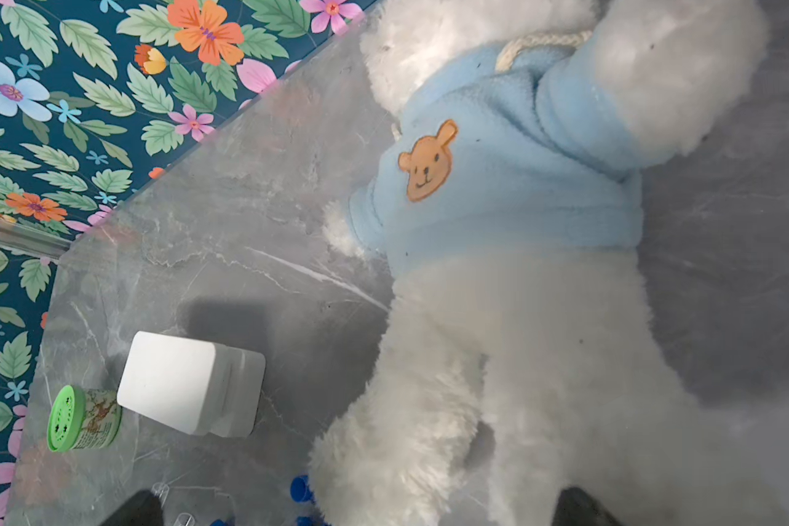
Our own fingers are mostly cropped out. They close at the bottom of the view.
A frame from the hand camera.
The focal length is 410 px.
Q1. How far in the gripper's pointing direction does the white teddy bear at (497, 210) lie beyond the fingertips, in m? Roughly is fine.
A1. 0.09 metres

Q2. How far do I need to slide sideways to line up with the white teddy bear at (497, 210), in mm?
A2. 55 millimetres to the right

